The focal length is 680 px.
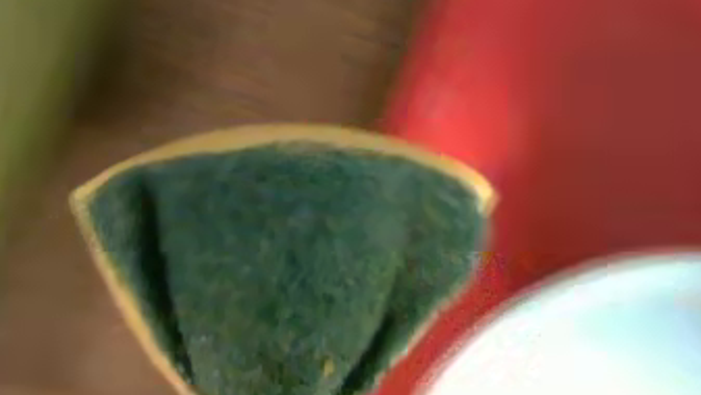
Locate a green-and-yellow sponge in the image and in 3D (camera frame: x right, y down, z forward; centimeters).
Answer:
(286, 269), at (-0.9, 0.9, 8.7)

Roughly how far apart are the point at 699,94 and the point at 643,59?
0.026m

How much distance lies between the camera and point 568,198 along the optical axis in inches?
9.84

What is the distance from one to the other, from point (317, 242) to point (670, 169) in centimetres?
21.1

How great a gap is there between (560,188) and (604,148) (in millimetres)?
22

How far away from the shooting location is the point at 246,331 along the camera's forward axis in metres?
0.084

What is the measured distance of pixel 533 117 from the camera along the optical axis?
249 mm

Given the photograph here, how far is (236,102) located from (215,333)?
0.151 metres

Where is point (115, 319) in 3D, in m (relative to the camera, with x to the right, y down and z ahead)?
(-0.076, 0.039, 0.210)

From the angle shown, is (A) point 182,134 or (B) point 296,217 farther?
(A) point 182,134

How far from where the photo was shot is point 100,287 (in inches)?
8.26

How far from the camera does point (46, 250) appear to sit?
0.677 feet

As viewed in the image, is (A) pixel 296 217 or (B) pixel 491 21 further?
(B) pixel 491 21

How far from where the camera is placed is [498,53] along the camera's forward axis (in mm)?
247

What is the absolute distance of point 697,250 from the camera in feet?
0.857

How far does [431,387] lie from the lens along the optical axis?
0.218m

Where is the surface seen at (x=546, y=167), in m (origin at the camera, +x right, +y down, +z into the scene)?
(0.068, -0.010, 0.249)

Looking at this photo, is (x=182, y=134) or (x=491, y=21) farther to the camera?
(x=491, y=21)
